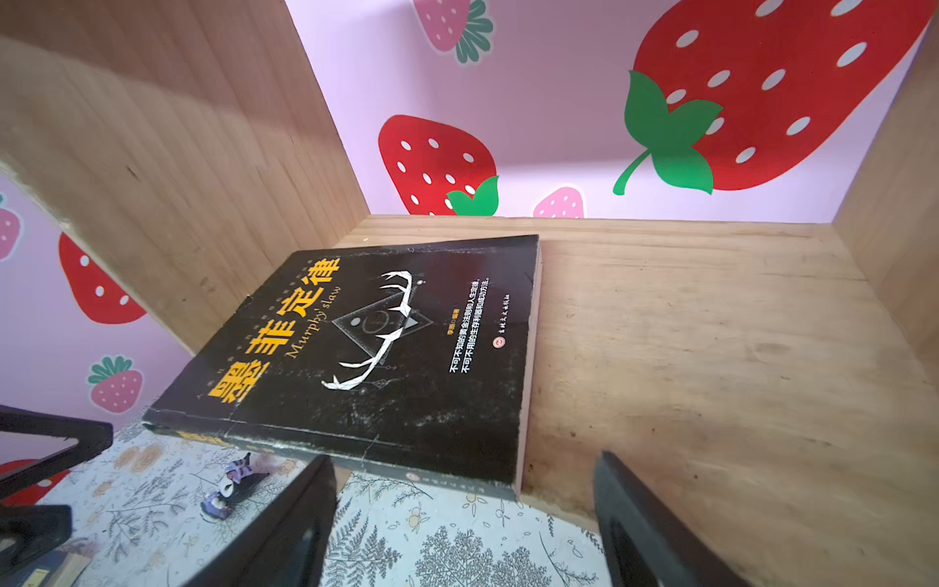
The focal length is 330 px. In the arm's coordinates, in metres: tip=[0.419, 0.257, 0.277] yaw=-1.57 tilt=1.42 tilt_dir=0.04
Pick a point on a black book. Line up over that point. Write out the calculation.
Black book: pixel (369, 361)
Spot straight below the gripper: (487, 540)
Offset right in the image ≈ -0.055 m
Offset up in the image ≈ 0.073 m
Image right, in the arm's axes = (cos(yaw), sin(yaw)) = (cos(-1.57), sin(-1.57)) = (0.001, -1.000)
Image up, in the arm's axes = (-sin(yaw), cos(yaw)) = (1.000, 0.001)
Move = offset right × image right + offset up × image up = -0.055 × (0.001, -1.000) + 0.073 × (1.000, 0.001) = (0.073, 0.055) m
New position = tip + move = (0.419, 0.257) + (0.073, 0.055) = (0.492, 0.312) m
Length of the move = √(0.073² + 0.055²) = 0.091 m
Lined up already (within 0.02 m)? 0.091 ≥ 0.02, so no
